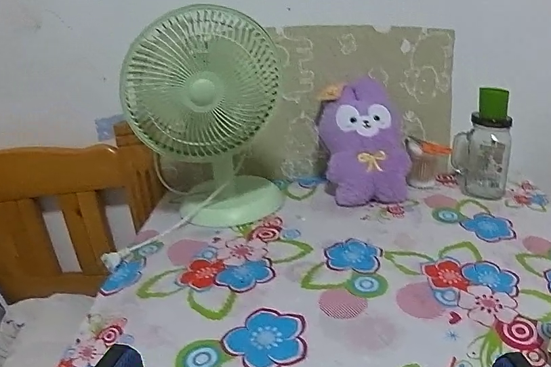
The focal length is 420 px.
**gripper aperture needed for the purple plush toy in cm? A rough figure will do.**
12

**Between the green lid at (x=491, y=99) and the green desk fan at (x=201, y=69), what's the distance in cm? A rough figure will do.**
45

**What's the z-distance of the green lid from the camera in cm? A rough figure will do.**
61

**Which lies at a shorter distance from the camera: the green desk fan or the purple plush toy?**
green desk fan

